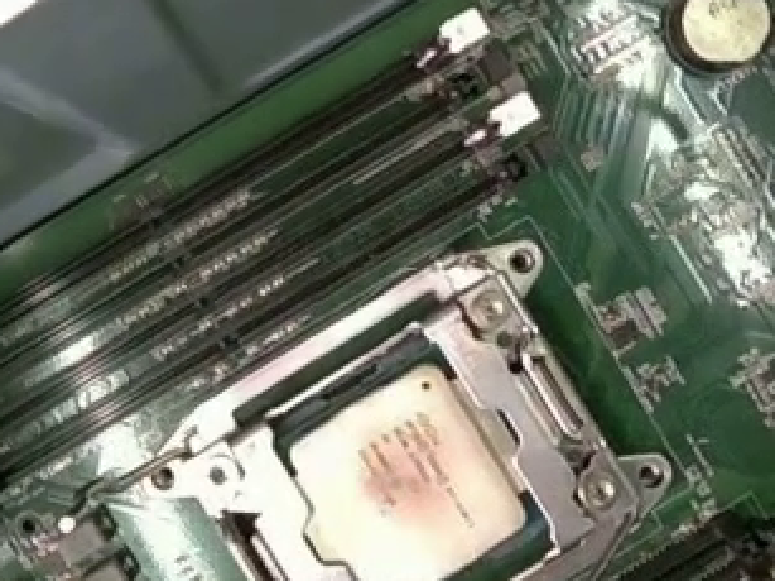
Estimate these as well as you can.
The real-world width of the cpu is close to 4 cm.
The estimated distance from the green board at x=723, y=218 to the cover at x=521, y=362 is 6 cm.
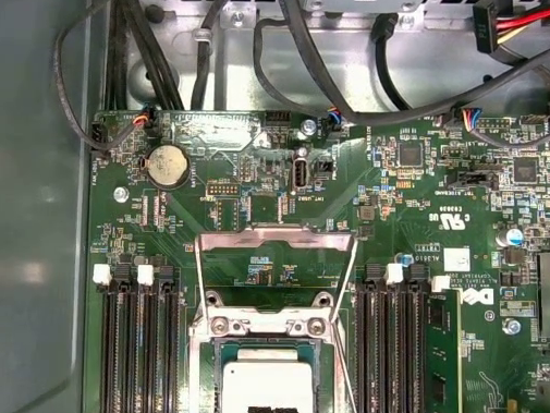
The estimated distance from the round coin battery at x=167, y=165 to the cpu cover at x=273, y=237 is 6 cm.
